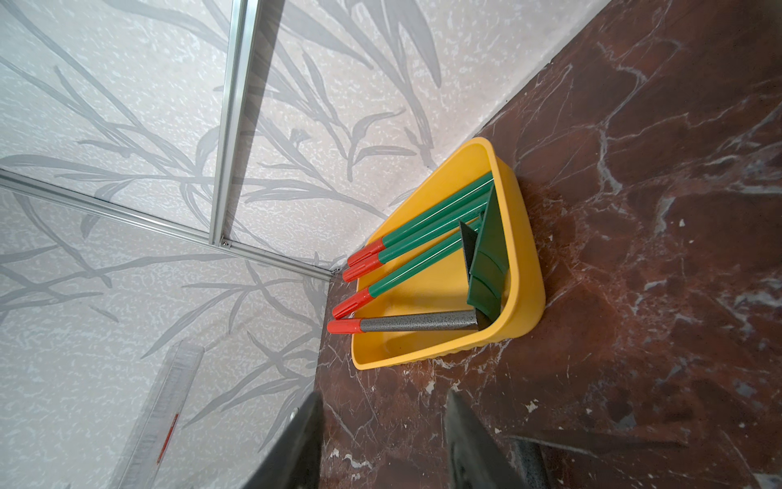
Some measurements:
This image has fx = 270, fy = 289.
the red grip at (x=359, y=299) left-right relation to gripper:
left
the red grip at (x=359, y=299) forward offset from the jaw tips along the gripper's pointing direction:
348 mm
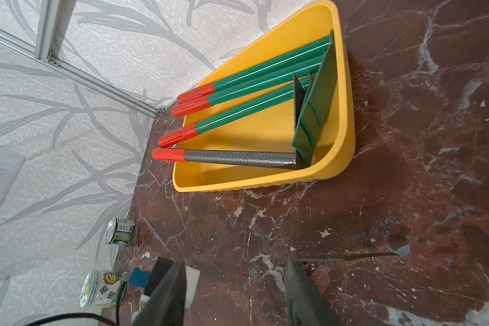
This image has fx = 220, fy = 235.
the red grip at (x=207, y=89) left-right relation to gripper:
left
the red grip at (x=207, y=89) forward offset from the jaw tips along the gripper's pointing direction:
394 mm
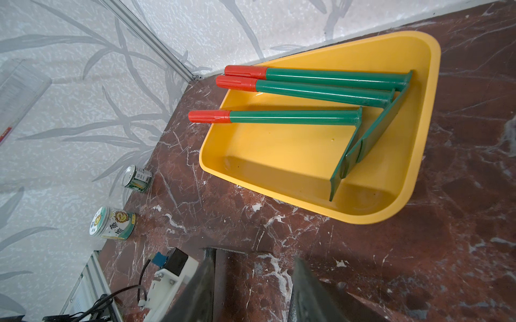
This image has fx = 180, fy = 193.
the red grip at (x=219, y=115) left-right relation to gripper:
left
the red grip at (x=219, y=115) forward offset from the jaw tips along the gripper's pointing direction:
312 mm
